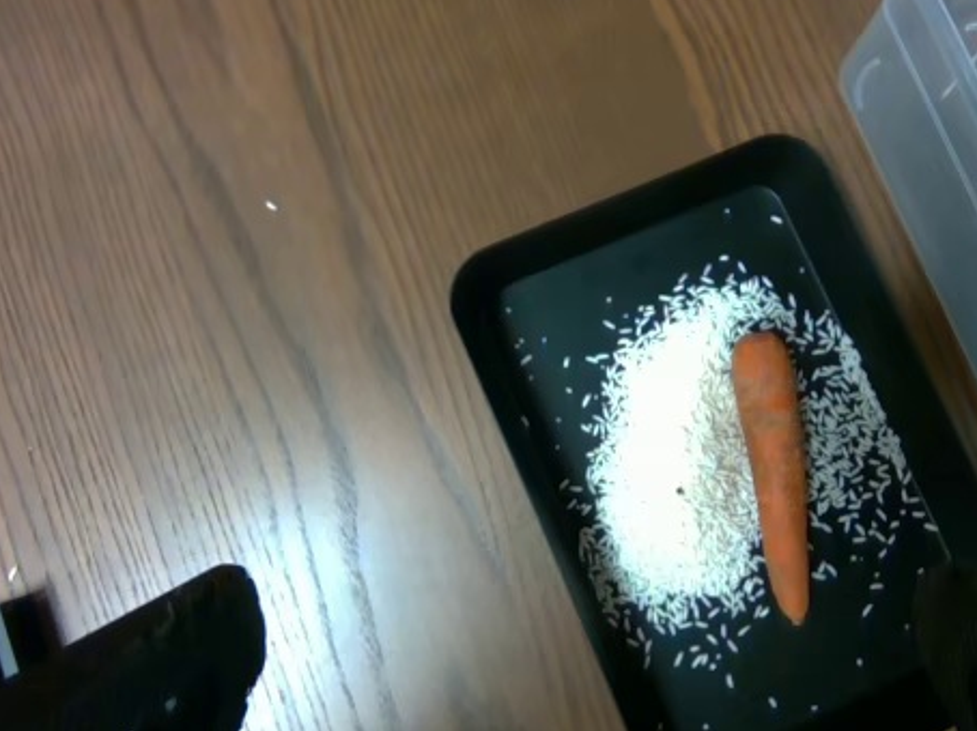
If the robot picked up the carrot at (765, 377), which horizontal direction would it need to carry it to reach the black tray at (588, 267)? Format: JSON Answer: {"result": "left"}
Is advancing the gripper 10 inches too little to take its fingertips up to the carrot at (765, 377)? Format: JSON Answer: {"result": false}
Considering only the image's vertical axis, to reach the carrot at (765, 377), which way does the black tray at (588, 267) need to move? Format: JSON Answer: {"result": "down"}
